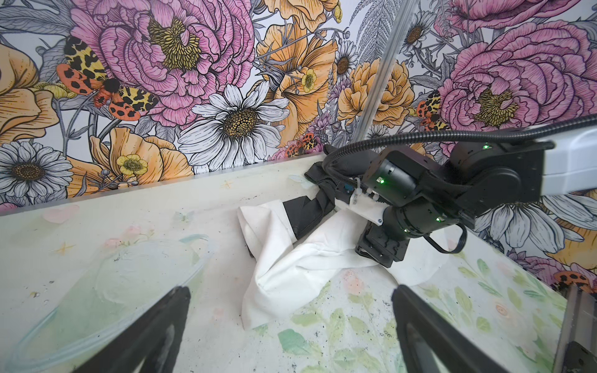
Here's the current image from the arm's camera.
1. remaining gripper advance to the white cloth at [293, 272]? Answer in cm. Digits only.
16.1
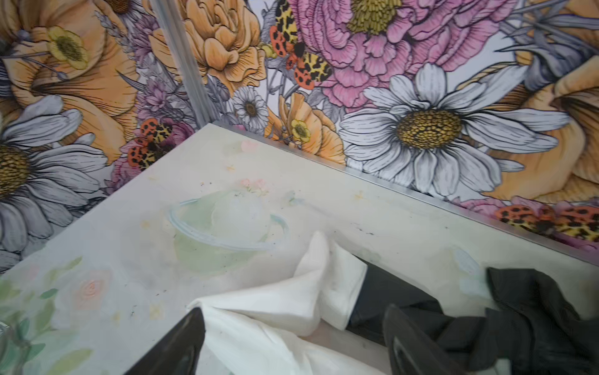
2. remaining gripper advance to the white cloth at [256, 321]? Answer in cm. Digits only.
8.9
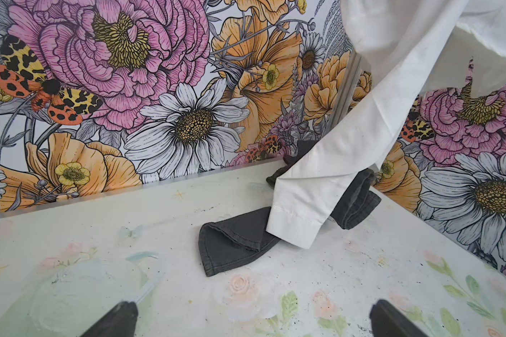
3. remaining gripper advance to the white cloth at [424, 20]? Answer in cm. Digits only.
29.5
